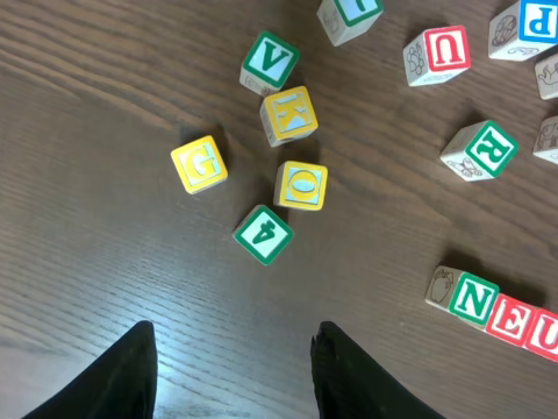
Operator: from the fingertips, is the yellow block at <197, 157> under 0.3 m away
(yes/no)
Robot: yes
Operator: how far the red-faced cube at <552, 329> from gripper fingers
[meters]
Robot: About 0.281 m straight-line.
